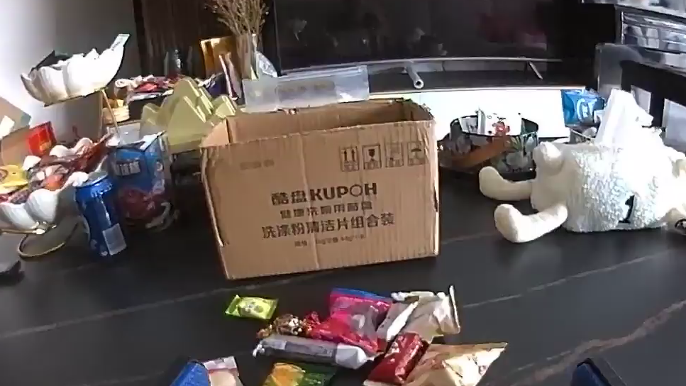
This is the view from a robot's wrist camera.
Operator: Seen from the camera, is the motion left or right when the hand shifts sideways from where the white plush toy is to where the candy at pixel <405, 350> is? Return JSON.
Robot: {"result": "left"}
Operator: If the candy at pixel <405, 350> and the white plush toy got mixed up and traded places, where would the candy at pixel <405, 350> sit relative to the white plush toy afterward, right or left? Return JSON.
Robot: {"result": "right"}
Operator: Looking from the bottom of the picture upward, is the candy at pixel <405, 350> seen later than the white plush toy? Return JSON.
Robot: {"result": "no"}
Operator: If the photo is rotated 90 degrees clockwise, which ends up farther left: the white plush toy or the candy at pixel <405, 350>? Return JSON.
Robot: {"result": "the candy"}
